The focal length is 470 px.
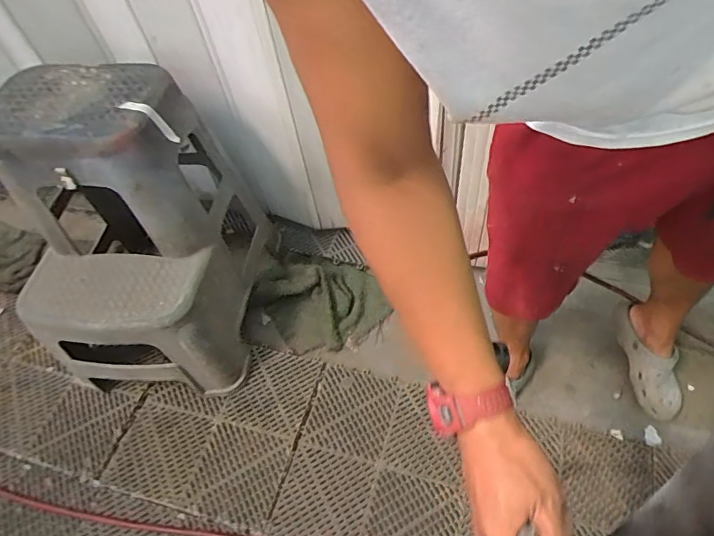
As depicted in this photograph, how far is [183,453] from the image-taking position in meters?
1.126

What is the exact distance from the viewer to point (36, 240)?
1.507 metres

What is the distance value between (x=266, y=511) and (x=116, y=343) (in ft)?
1.547

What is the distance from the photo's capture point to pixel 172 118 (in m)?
0.960

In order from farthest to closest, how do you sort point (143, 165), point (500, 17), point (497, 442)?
point (143, 165), point (497, 442), point (500, 17)

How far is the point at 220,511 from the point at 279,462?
0.149 metres

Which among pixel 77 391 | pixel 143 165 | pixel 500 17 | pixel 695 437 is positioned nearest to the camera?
pixel 500 17

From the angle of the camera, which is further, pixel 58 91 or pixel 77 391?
pixel 77 391

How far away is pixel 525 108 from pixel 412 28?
0.335ft

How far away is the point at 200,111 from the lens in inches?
42.53

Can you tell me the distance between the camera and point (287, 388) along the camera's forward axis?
1.187 meters

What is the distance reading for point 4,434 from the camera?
1.190 meters

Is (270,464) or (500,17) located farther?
(270,464)

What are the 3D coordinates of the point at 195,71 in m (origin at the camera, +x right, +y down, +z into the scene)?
(-0.337, -0.413, 1.035)

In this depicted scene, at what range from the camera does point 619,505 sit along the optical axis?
0.974 m

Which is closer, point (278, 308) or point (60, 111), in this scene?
point (60, 111)

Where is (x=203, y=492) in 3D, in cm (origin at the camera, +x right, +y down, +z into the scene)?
(-33.0, 48.8, 106.8)

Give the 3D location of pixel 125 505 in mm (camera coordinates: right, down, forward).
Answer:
(-493, 512, 1075)

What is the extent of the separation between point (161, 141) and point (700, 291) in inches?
41.64

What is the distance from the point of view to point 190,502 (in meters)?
1.060

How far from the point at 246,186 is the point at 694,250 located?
1.018 metres

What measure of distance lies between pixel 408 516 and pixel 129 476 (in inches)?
24.46

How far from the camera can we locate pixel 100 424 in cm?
118.8
